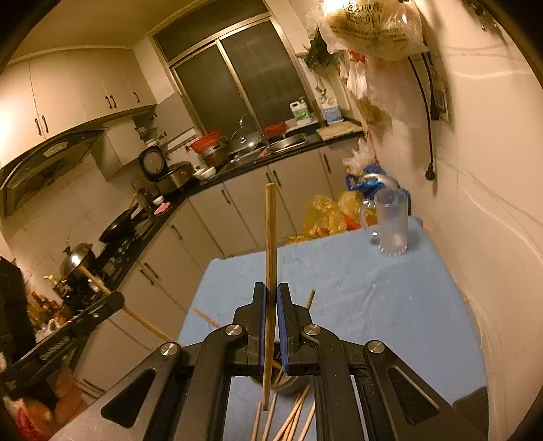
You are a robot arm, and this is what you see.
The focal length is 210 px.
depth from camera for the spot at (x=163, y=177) 148.1 cm
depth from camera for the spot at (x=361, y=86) 61.9 cm
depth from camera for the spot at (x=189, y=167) 164.9 cm
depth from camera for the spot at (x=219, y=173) 155.3 cm
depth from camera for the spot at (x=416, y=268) 38.7 cm
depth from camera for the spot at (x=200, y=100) 164.0 cm
